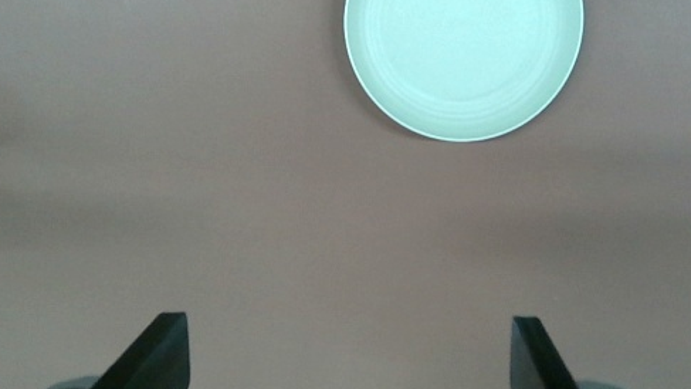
**whats the distance to the green plate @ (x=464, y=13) from the gripper fingers
Measure in centimeters. No need to be exact. Number only.**
42

